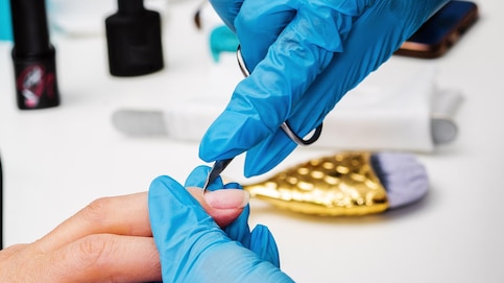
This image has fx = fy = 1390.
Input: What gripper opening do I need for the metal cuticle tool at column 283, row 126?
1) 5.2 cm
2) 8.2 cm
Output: 1) 5.2 cm
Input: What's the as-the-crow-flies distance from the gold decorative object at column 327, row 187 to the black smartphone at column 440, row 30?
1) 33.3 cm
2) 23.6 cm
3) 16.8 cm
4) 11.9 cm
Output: 2) 23.6 cm
